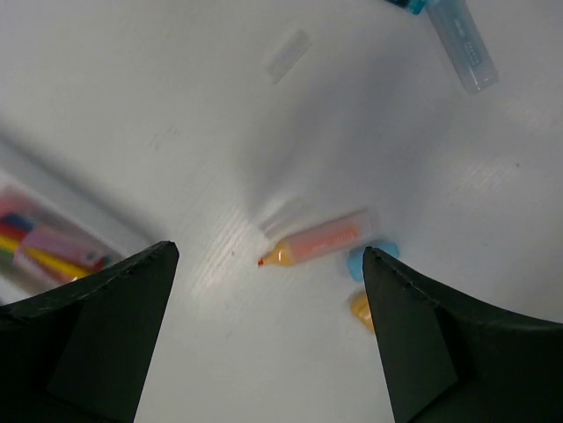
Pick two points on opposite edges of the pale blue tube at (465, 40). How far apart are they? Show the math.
Actual span ≈ 2.7 cm
Opposite edges: (446, 49), (480, 34)
Apparent span = √((480 − 446)² + (49 − 34)²) = 37 px
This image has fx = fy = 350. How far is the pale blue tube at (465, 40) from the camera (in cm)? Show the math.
Distance = focal length × actual span / apparent span = 350 × 2.7 / 37 = 25.5 cm
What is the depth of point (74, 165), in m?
0.298
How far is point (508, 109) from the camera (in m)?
0.270
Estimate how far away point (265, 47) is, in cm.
27.3
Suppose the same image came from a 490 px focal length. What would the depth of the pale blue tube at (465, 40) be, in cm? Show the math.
Distance = focal length × actual span / apparent span = 490 × 2.7 / 37 = 35.8 cm
